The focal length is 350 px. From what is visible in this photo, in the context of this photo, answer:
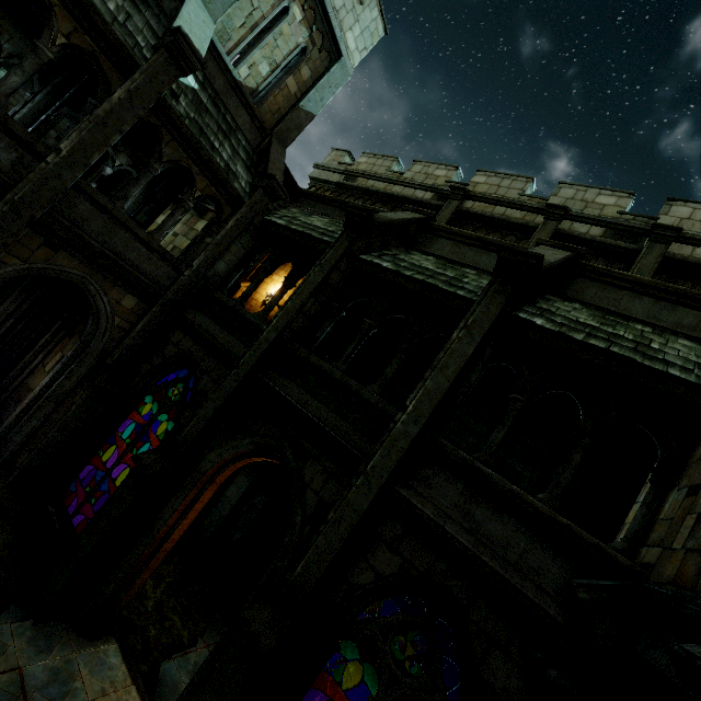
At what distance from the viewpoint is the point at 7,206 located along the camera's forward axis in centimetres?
604

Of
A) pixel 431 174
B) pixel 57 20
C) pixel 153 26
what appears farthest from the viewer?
pixel 431 174

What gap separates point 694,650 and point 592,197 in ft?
42.8

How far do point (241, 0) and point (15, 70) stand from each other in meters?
5.56

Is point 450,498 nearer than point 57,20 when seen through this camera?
Yes

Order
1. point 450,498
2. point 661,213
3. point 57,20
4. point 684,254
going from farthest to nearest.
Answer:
point 661,213, point 684,254, point 57,20, point 450,498

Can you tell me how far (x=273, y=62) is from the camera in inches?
380

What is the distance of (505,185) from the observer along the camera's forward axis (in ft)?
41.5

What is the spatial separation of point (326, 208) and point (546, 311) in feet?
24.7

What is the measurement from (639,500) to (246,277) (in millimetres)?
15029

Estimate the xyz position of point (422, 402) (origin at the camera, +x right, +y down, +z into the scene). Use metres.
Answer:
(1.10, 0.79, 5.35)

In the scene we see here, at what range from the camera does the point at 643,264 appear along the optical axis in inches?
375

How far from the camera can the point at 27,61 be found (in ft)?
19.0

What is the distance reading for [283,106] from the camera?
1036 cm

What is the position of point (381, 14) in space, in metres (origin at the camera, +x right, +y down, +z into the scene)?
(1.00, -10.72, 11.20)

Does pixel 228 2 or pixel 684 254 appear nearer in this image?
pixel 228 2

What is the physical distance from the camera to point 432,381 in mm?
5445

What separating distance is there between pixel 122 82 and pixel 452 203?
10425 millimetres

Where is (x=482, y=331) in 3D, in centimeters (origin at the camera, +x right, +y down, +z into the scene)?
(208, -30, 551)

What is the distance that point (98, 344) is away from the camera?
27.3ft

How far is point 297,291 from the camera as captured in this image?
746 centimetres

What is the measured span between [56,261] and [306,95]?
321 inches
